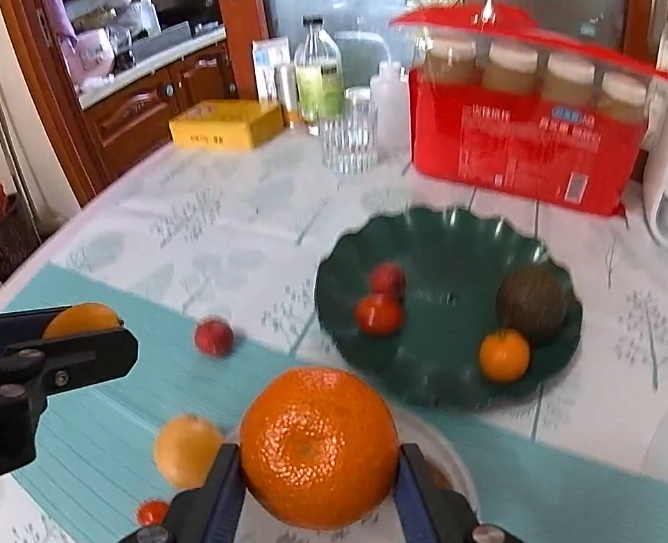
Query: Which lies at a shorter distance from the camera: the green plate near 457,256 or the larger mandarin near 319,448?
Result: the larger mandarin
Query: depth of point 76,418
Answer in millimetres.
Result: ~314 mm
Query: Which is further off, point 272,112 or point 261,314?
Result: point 272,112
